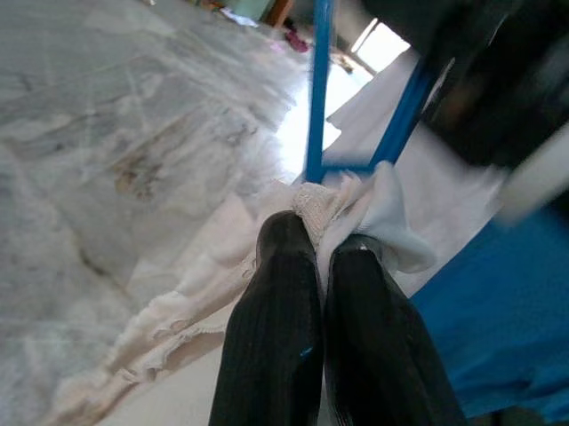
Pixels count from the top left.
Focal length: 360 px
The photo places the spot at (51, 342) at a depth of 69.1 centimeters.
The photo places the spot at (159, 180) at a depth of 106.3 centimeters.
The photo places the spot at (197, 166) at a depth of 119.5 centimeters.
